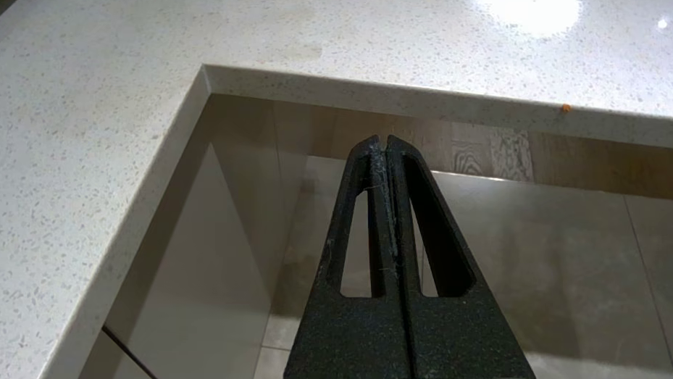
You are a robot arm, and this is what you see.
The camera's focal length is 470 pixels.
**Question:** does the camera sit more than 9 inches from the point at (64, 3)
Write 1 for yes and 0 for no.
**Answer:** 1

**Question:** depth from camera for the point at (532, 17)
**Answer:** 19.4 inches

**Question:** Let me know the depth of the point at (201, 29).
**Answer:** 18.2 inches

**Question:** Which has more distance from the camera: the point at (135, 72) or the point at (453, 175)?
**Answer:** The point at (453, 175)

